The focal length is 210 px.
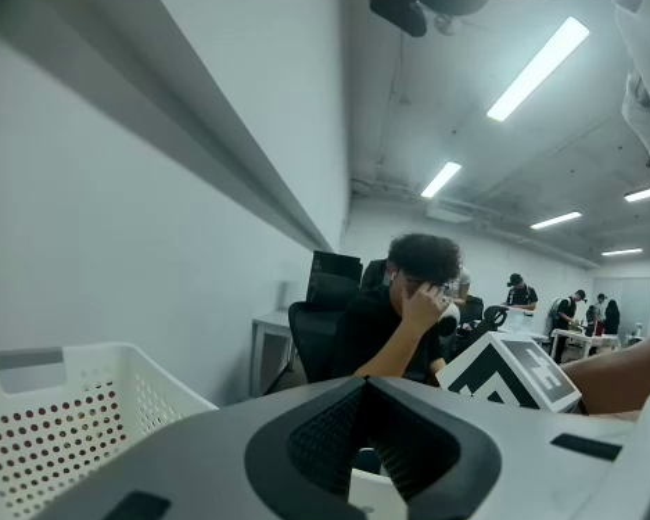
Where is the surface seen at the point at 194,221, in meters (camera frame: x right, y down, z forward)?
(-0.448, -0.133, 0.685)

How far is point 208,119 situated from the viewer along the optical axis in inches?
22.12

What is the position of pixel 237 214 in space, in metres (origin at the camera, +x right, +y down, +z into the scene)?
(-0.404, -0.210, 0.956)

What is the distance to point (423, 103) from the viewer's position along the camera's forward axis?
222.2 centimetres

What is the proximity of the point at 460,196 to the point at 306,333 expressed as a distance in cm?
502.3

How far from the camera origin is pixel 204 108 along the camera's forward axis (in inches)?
19.94

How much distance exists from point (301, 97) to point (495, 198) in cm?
498.9

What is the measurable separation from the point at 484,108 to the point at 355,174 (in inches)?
114.01

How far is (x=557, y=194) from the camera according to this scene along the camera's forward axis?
8.717 feet

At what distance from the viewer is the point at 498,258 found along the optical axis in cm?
453.1

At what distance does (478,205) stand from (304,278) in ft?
14.52

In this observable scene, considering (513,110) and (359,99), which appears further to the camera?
(359,99)

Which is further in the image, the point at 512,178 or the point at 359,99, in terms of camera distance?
the point at 512,178

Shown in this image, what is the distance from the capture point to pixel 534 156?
216.2 cm

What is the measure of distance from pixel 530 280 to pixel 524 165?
3.77 m

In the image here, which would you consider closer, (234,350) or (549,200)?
(234,350)

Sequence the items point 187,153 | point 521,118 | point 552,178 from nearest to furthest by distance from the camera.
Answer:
point 187,153 < point 521,118 < point 552,178

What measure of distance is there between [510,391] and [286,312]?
5.276ft

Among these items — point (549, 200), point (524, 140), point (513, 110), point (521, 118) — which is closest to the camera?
point (513, 110)

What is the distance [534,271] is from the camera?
423.8 cm

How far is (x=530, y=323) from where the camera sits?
1.79 meters

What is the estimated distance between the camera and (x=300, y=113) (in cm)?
97.4

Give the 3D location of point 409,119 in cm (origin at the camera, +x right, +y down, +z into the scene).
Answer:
(114.5, -208.1, 259.1)
